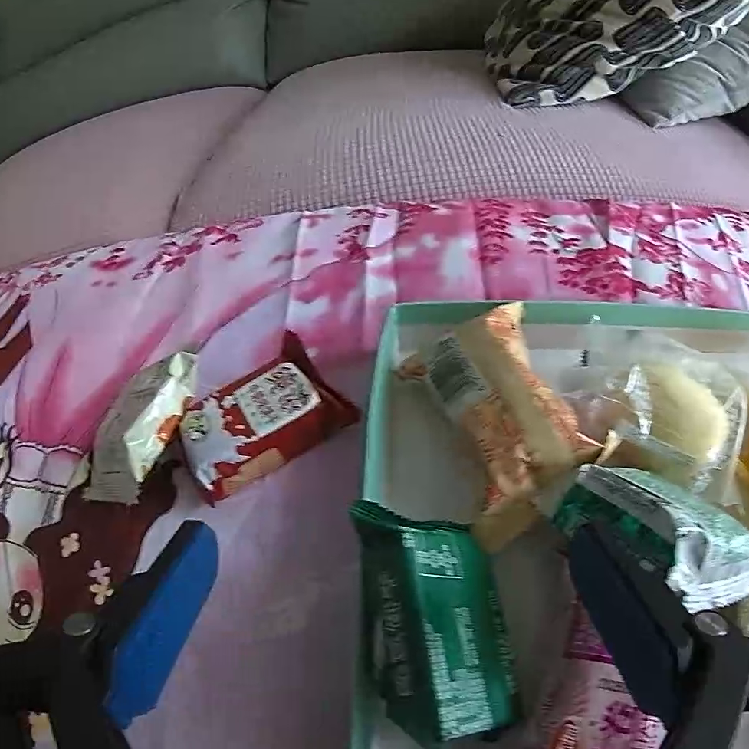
If something moved straight from the lens to each object at the same pace, which trip, to the silver packet at (147, 422) or the green packet at (438, 645), would be quicker?
the green packet
Hauling the red packet at (257, 422) over to the green packet at (438, 645), which side of the red packet at (257, 422) is the trailing side, left or right?
left
Loading items starting from the right side of the image, is the silver packet at (147, 422) loaded before or after the green packet at (438, 645)?
after
